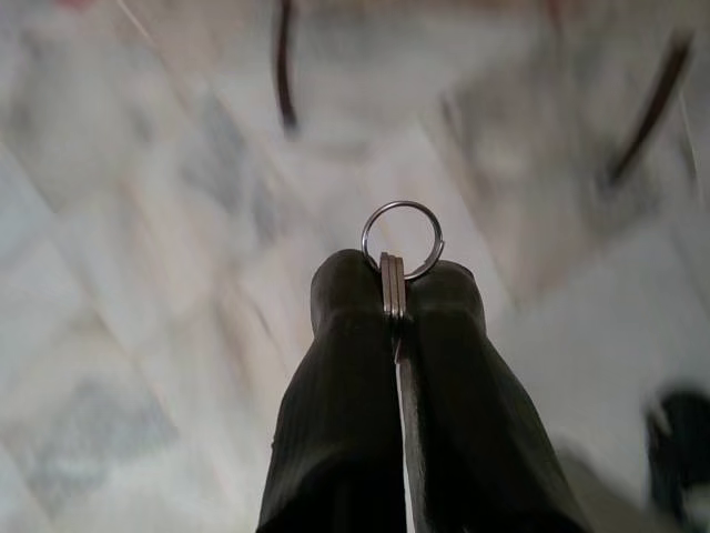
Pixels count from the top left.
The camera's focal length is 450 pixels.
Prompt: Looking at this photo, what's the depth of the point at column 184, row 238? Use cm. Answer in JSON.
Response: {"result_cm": 71.7}

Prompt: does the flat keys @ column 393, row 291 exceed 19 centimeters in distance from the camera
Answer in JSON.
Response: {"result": false}

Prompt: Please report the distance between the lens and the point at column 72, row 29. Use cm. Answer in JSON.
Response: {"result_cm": 82.4}

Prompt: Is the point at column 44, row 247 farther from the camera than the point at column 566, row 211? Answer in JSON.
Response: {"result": true}

